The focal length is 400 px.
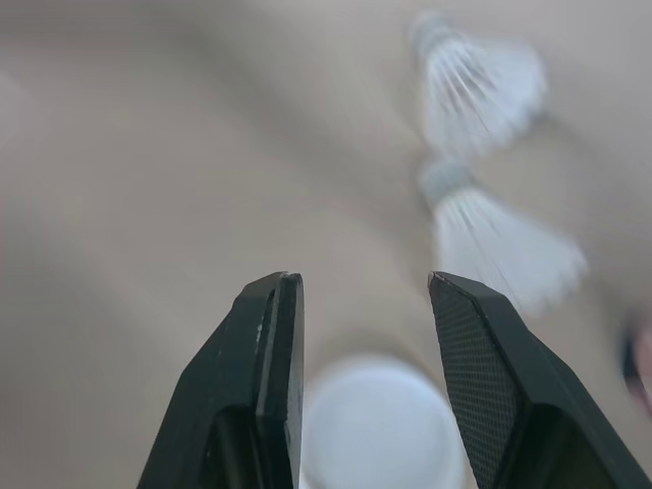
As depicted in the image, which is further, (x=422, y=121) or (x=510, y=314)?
(x=422, y=121)

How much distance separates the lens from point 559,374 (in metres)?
0.061

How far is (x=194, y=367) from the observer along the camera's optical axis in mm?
63

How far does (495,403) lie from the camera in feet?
0.211

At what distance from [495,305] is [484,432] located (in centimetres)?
2.2

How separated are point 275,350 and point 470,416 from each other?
4.0 cm

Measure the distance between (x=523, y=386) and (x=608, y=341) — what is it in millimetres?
180

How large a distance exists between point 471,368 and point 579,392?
0.018 m

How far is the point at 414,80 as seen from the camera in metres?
0.243

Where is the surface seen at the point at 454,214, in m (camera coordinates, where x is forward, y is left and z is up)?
(0.203, -0.064, 0.016)

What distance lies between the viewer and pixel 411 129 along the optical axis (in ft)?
0.755

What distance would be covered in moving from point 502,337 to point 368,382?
0.116 metres

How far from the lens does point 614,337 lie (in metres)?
0.198

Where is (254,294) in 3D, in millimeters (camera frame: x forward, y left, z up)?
(76, 14, -9)

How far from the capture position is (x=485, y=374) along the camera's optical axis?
0.223 ft

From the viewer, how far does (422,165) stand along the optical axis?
0.728ft

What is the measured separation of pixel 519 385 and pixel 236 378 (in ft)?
0.139

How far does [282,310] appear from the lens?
0.249ft

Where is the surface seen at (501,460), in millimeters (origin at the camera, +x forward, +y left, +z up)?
(62, -27, -34)
